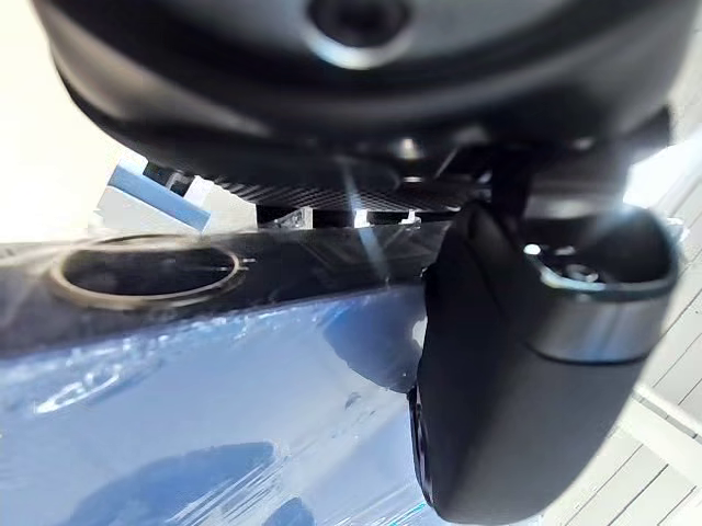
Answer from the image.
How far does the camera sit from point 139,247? 7 centimetres
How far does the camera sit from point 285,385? 7 centimetres
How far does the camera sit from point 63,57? 4 centimetres
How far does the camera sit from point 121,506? 7 centimetres
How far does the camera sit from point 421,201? 7 centimetres
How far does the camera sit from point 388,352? 8 centimetres
